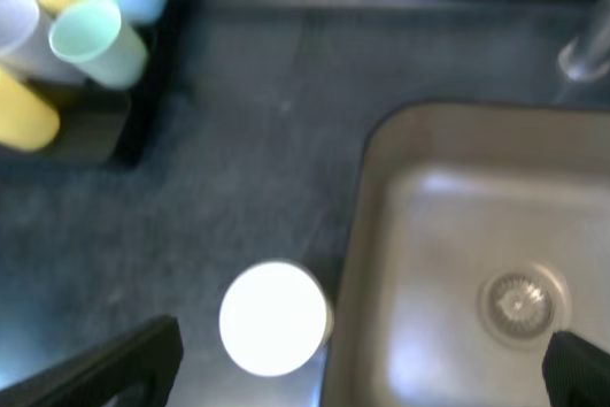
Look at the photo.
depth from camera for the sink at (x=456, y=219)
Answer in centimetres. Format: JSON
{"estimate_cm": 37.5}
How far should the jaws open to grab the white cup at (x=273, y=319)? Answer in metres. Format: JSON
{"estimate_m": 0.074}
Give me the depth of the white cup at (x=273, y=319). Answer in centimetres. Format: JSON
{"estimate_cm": 25.2}
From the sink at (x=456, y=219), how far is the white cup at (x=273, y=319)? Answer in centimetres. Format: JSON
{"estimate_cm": 20.6}
